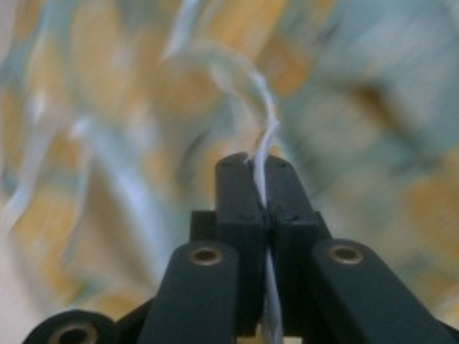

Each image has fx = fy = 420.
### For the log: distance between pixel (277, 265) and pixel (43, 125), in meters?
0.163 meters

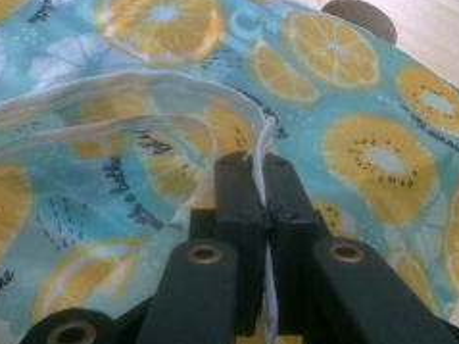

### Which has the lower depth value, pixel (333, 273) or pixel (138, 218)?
pixel (333, 273)

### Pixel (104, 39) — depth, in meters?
0.148 meters

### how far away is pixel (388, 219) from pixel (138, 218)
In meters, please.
0.087 meters

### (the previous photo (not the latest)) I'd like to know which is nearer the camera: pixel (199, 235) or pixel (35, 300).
pixel (199, 235)

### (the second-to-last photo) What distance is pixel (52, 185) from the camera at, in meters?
0.193 meters

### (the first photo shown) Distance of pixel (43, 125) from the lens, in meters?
0.201 meters

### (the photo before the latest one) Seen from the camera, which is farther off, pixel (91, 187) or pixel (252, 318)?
pixel (91, 187)

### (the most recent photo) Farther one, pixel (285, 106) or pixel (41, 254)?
pixel (285, 106)

